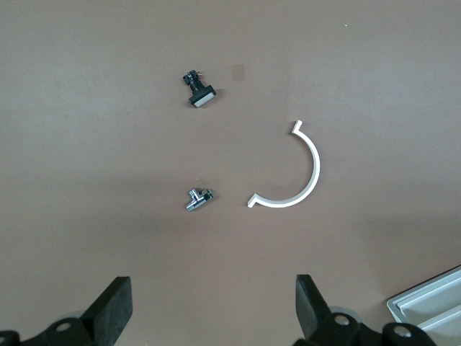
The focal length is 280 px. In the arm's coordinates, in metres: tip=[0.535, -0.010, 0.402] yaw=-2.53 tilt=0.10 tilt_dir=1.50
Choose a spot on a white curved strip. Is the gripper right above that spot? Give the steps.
White curved strip: pixel (256, 198)
Going straight down, the gripper lands at: (240, 173)
Gap right in the picture ≈ 0.031 m
Gap up in the picture ≈ -0.050 m
Picture right, in the arm's axes = (cos(yaw), sin(yaw)) = (cos(-2.53), sin(-2.53)) = (-0.819, -0.574)
Picture up, in the arm's axes = (-sin(yaw), cos(yaw)) = (0.574, -0.819)
Move = gap right × picture right + gap up × picture up = 0.031 × (-0.819, -0.574) + (-0.050) × (0.574, -0.819) = (-0.054, 0.023) m
Goal = tip + move = (0.535, -0.010) + (-0.054, 0.023) = (0.481, 0.013) m
Distance to move = √((-0.054)² + 0.023²) = 0.059 m
Lined up (within 0.02 m)? 0.059 ≥ 0.02, so no
